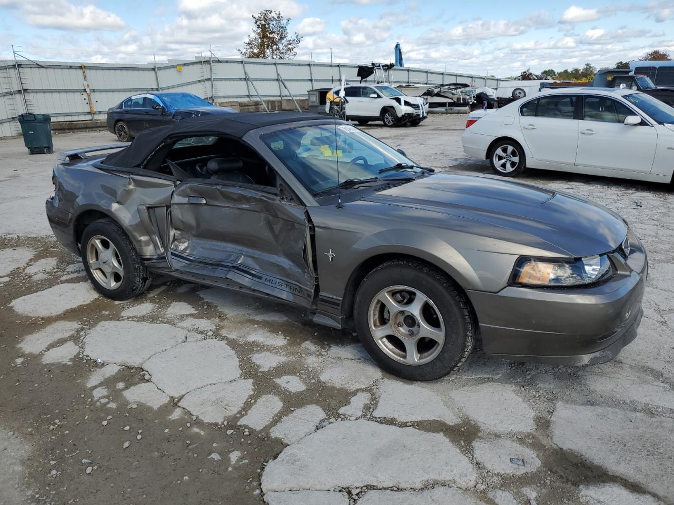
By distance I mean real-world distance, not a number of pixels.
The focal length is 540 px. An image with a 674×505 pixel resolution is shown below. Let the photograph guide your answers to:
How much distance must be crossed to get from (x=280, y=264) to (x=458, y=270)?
124cm

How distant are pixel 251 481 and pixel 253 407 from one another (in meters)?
0.58

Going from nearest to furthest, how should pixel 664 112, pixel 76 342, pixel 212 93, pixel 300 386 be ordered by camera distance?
pixel 300 386
pixel 76 342
pixel 664 112
pixel 212 93

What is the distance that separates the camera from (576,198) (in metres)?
3.61

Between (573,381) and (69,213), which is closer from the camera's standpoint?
(573,381)

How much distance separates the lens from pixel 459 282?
2.74 m

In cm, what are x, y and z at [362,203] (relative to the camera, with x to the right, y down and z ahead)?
(15, -30, 323)

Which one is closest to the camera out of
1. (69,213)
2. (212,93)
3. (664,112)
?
(69,213)

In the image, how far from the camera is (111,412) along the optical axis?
2932mm

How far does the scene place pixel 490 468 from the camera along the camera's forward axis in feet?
7.82

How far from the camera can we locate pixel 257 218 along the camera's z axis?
11.7 ft

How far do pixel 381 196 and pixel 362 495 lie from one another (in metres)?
1.75

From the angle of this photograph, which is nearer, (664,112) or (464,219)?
(464,219)

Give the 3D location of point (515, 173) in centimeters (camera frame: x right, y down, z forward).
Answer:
(294, -130, 889)

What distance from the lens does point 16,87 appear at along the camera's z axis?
1967 centimetres

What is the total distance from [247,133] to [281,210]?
64 centimetres

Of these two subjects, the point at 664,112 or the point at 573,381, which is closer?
the point at 573,381

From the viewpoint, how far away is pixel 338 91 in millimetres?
19516

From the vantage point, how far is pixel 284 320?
3975 millimetres

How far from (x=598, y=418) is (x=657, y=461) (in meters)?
0.36

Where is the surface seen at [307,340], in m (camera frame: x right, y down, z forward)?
(-0.20, 0.60, 3.65)

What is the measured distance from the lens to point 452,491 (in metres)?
2.26

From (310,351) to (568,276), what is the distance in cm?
165
